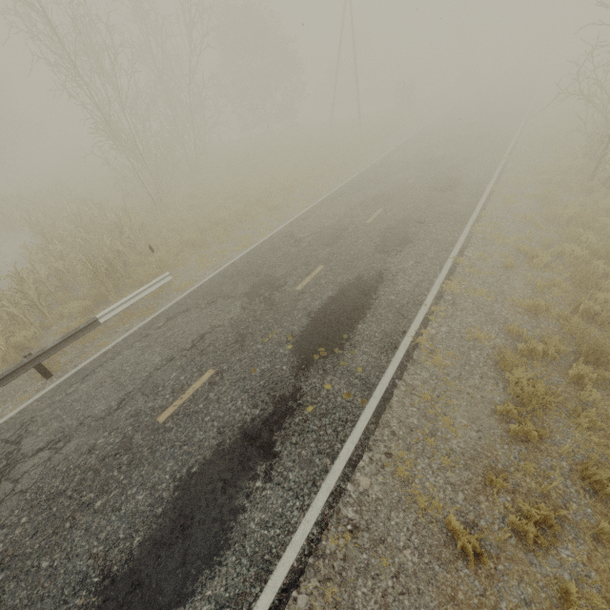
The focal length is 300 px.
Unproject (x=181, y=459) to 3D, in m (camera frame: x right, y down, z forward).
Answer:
(-2.29, 2.88, 5.66)

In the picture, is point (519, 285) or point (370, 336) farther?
point (519, 285)

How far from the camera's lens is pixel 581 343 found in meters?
6.85

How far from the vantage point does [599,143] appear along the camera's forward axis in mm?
13516

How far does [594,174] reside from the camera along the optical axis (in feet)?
41.4

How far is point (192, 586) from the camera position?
425 cm

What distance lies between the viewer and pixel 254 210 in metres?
16.2

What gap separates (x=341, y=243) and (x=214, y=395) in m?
7.21

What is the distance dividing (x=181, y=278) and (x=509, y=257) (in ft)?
37.4

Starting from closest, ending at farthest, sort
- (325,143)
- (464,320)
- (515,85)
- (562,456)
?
(562,456) < (464,320) < (325,143) < (515,85)

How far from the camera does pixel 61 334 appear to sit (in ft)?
32.3

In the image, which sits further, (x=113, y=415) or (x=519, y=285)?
(x=519, y=285)

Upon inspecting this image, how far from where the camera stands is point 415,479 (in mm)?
5121

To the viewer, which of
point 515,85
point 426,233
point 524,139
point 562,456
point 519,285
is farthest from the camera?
point 515,85

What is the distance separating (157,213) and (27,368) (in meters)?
12.1

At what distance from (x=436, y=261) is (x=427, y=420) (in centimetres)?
567

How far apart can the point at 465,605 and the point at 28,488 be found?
7.39 metres

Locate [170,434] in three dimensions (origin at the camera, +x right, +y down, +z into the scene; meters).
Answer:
(-2.70, 2.59, 6.11)

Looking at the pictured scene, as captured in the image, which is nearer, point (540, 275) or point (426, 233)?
point (540, 275)

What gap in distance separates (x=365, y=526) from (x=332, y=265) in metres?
7.35

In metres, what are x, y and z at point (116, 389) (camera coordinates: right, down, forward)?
(-4.50, 2.01, 7.29)

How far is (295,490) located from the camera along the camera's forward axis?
5.07 meters
